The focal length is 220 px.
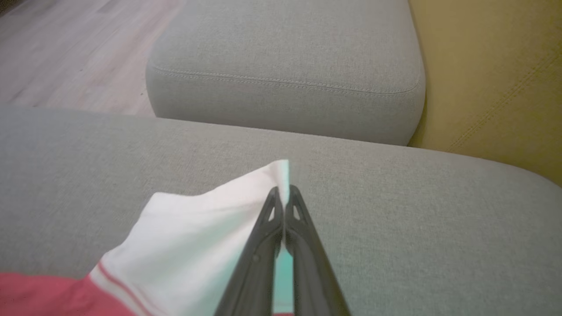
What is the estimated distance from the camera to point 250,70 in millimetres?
391

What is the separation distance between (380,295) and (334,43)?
412mm

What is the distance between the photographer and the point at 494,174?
0.789 feet

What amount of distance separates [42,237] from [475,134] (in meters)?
0.571

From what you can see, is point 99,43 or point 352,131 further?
point 99,43

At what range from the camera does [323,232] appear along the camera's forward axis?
0.203 metres

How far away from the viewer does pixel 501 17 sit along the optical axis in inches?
10.36

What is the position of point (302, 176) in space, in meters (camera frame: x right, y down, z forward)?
(0.023, 0.001, 0.239)

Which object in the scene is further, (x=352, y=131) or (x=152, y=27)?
(x=152, y=27)

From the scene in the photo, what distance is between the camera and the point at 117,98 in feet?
2.972

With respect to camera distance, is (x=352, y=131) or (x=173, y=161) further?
(x=352, y=131)

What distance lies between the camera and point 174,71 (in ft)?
1.358

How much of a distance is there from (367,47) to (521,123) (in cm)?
26.6

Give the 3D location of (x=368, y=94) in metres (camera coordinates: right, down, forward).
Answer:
(0.149, -0.139, 0.369)

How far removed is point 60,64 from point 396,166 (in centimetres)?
163.8

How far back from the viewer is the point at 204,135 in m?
0.280

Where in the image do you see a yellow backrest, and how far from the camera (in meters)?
(491, 74), 0.282 meters

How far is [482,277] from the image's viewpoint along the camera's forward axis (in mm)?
181
